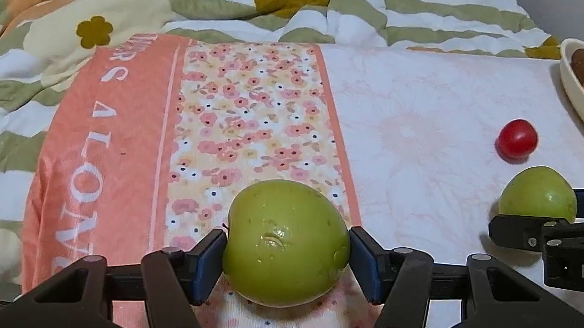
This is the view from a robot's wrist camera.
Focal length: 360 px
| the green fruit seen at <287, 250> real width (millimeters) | 48 |
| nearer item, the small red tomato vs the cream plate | small red tomato |
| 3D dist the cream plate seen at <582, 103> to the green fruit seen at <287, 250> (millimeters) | 333 |
